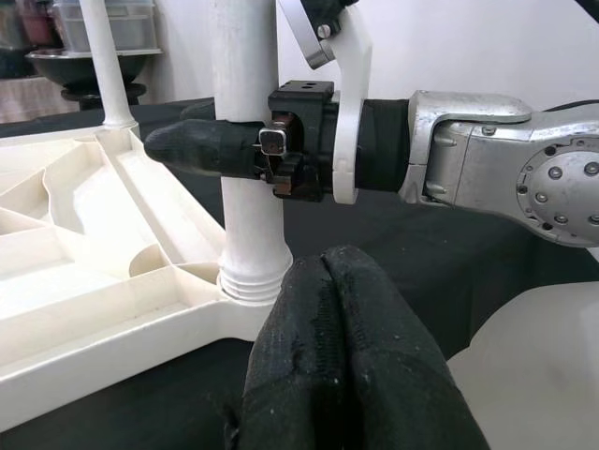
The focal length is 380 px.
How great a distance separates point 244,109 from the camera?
0.622 feet

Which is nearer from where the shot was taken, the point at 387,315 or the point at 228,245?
the point at 387,315

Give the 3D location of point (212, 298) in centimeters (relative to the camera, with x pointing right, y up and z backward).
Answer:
(-5.6, -4.5, -23.7)

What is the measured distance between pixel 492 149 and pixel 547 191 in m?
0.030

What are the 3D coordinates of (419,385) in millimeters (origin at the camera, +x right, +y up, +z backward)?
(18, -25, -59)

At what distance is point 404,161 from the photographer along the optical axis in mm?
189

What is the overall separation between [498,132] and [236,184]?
131 mm

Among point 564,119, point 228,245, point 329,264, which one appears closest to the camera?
point 329,264

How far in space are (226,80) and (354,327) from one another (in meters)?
0.156

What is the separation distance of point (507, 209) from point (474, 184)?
20mm

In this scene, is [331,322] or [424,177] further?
[424,177]

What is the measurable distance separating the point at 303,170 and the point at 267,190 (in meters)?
0.032

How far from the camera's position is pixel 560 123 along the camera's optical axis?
0.163 metres

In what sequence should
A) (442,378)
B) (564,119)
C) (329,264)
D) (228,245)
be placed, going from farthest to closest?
(228,245)
(564,119)
(329,264)
(442,378)

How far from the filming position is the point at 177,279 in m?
0.246

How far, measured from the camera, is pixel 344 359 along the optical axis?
0.063 m

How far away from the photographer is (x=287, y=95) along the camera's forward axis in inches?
7.27

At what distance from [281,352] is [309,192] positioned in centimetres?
14.0

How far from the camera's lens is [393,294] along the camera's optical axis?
0.073 metres

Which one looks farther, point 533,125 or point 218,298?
point 218,298

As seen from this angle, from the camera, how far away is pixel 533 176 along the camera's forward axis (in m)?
0.171

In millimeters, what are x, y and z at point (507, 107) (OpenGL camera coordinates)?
(92, 53, -173)

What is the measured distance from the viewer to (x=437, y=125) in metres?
0.180
